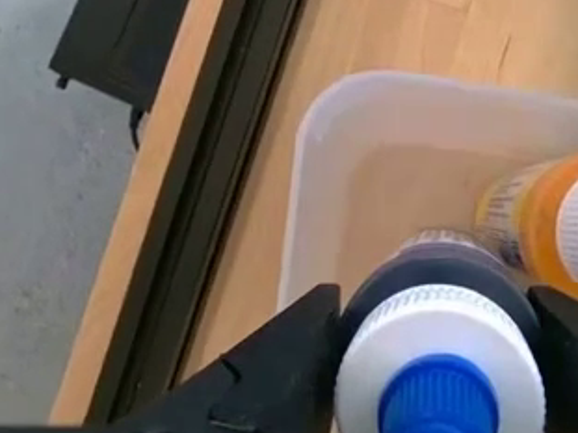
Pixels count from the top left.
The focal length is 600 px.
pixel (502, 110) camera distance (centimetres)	13.7
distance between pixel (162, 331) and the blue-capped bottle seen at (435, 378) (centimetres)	13.2
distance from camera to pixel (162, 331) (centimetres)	19.1
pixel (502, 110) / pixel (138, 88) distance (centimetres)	47.7
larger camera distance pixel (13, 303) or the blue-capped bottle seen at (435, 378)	pixel (13, 303)
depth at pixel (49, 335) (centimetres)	111.3
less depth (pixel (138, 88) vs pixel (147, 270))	pixel (147, 270)
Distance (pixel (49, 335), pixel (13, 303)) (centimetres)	8.3
